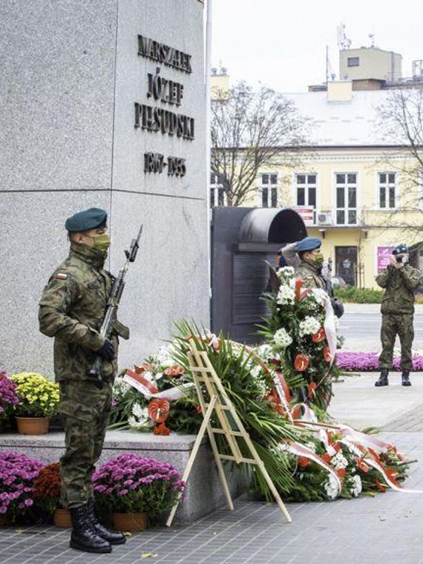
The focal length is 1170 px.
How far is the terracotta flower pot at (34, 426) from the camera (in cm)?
843.8
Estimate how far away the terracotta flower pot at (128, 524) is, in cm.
778.1
